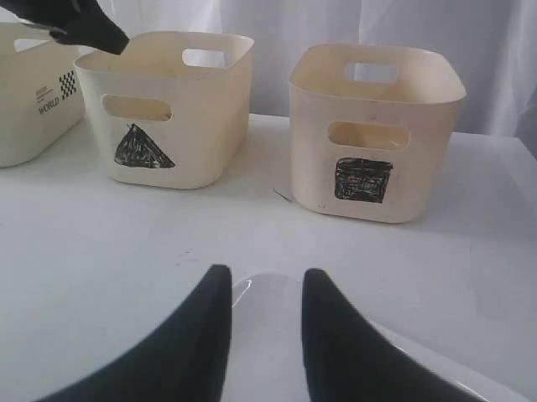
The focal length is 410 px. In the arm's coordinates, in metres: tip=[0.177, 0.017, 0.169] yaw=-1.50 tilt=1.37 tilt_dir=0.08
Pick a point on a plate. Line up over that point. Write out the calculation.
Plate: pixel (264, 335)
Where the gripper would land: below the picture
Gap right in the picture ≈ -0.004 m
Gap up in the picture ≈ 0.133 m
Picture right, in the arm's axes = (cos(yaw), sin(yaw)) = (cos(-1.50), sin(-1.50)) = (0.071, -0.997)
Picture up, in the arm's axes = (-sin(yaw), cos(yaw)) = (0.997, 0.071)
Move = gap right × picture right + gap up × picture up = -0.004 × (0.071, -0.997) + 0.133 × (0.997, 0.071) = (0.132, 0.013) m
Goal = tip + move = (0.177, 0.017) + (0.132, 0.013) = (0.309, 0.030) m
Distance to move = √(0.132² + 0.013²) = 0.133 m
Lined up already (within 0.02 m)? 0.133 ≥ 0.02, so no
